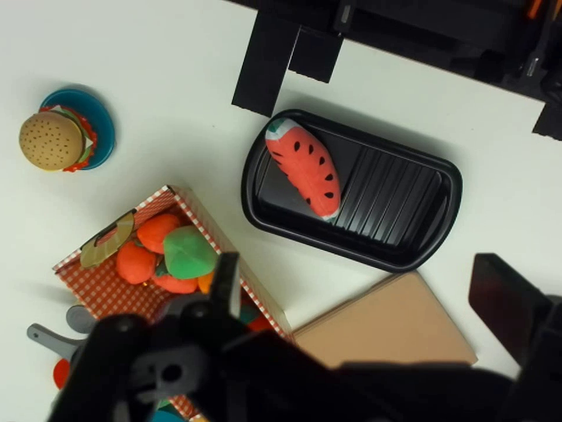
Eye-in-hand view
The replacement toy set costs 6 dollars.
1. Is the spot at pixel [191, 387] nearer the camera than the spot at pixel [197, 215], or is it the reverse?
the spot at pixel [191, 387]
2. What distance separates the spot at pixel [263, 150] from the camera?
500mm
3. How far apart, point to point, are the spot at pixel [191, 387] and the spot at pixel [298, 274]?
469mm
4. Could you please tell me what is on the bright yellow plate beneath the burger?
The plate is actually blue, with just the burger on it.
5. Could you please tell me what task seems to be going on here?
Sorting or moving toy food
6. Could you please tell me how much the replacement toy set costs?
6 dollars
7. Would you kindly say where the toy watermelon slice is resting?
The toy watermelon slice is in the black tray.
